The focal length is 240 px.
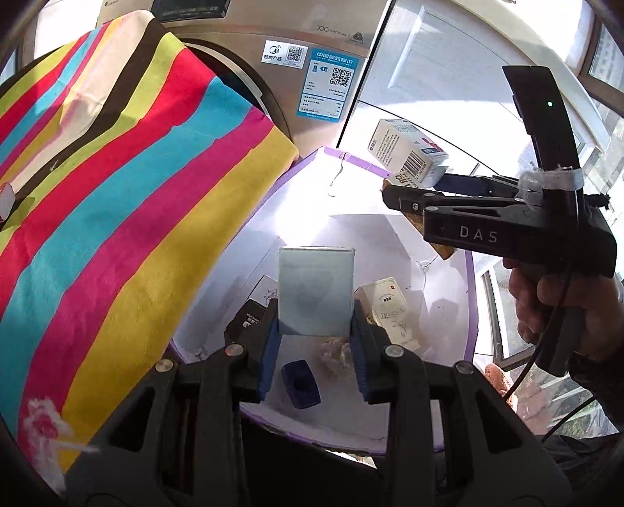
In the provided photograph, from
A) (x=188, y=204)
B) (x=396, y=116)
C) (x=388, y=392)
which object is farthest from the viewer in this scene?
(x=396, y=116)

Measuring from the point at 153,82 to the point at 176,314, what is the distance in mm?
273

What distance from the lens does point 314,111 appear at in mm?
261

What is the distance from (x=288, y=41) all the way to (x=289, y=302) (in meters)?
0.27

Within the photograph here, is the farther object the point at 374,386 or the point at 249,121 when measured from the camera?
the point at 249,121

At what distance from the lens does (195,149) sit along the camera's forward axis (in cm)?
17.7

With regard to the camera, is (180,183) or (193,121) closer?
(180,183)

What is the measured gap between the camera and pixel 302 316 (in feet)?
0.35

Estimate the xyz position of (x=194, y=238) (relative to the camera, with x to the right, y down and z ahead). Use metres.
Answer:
(-0.071, -0.005, 0.132)

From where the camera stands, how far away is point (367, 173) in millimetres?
294

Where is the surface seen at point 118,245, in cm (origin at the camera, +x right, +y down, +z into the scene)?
(-11.8, -0.1, 11.0)

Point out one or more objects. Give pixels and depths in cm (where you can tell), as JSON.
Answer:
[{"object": "grey box", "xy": [316, 291], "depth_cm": 10.6}, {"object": "bin", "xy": [470, 273]}]

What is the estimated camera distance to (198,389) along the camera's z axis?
2.57 inches

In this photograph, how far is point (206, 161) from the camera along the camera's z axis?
0.17 m

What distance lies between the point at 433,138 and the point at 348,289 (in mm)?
373

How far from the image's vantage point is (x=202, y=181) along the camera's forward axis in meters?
0.16

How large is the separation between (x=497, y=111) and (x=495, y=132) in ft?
0.13

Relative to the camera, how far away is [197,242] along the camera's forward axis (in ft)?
0.43
